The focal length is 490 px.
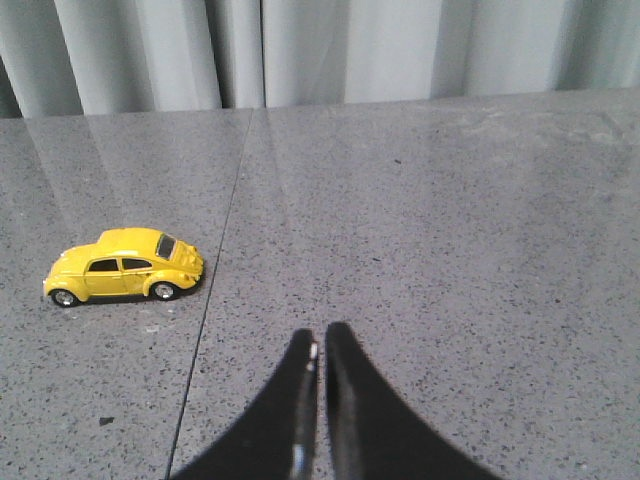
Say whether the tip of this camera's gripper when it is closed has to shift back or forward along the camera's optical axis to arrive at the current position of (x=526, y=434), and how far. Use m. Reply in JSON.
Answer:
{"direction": "forward", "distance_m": 0.135}

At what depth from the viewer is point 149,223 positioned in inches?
17.11

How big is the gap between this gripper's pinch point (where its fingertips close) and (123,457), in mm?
187

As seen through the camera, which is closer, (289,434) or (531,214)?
(289,434)

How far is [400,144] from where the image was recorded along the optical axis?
55.2 cm

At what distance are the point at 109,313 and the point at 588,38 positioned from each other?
0.674 m

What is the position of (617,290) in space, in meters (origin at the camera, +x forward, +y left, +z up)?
(0.337, -0.204, -0.042)

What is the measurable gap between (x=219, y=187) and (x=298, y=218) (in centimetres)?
10.1

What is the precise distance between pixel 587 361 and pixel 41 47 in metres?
0.716

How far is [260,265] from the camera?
0.377 meters

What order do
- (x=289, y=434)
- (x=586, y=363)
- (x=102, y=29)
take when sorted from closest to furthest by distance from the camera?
(x=289, y=434) → (x=586, y=363) → (x=102, y=29)

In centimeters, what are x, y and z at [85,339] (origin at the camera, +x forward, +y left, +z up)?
(32.0, 14.9, -7.2)

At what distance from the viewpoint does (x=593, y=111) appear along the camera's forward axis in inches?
23.92

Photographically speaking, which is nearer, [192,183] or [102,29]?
[192,183]

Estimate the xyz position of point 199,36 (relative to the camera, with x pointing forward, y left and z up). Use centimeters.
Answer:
(62.1, 14.7, 24.0)

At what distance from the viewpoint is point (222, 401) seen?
0.276 meters

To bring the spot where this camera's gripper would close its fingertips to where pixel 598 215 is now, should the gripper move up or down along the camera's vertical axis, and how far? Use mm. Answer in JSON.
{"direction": "up", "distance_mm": 43}

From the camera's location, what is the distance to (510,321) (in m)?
0.317

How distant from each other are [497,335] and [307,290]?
0.128 meters

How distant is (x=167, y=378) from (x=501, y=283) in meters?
0.230

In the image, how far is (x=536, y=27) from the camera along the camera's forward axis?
2.097 feet

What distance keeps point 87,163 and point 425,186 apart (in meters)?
0.363

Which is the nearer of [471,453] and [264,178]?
[471,453]

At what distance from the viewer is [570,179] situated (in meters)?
0.468

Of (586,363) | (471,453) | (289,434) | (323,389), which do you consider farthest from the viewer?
(586,363)

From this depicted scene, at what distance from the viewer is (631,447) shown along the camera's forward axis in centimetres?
24.3

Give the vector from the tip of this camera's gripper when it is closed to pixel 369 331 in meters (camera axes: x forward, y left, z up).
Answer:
(0.198, -0.031, -0.034)
